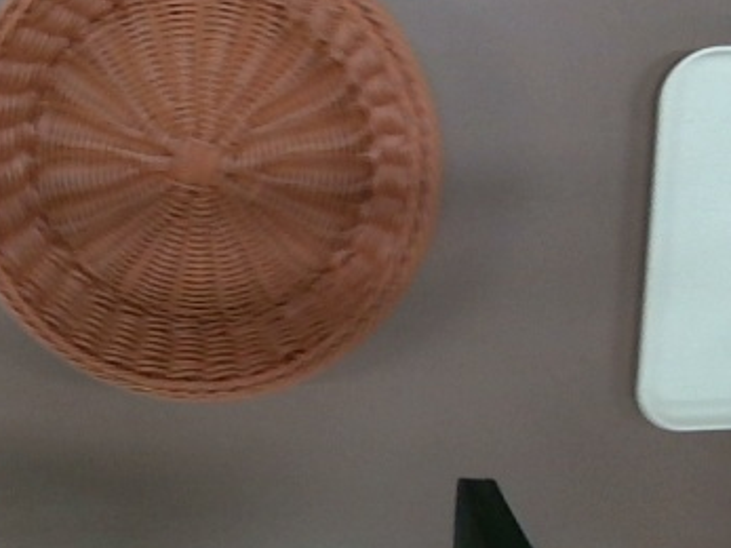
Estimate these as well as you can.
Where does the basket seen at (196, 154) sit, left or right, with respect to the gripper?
left
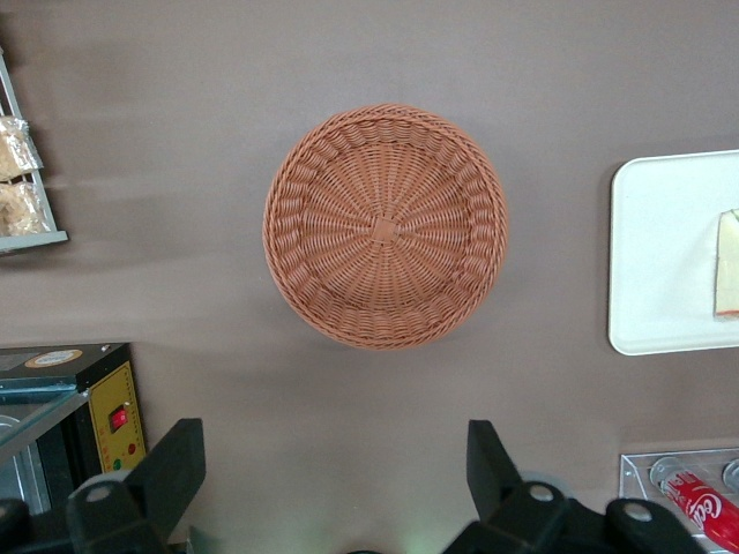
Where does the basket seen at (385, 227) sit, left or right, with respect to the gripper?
right
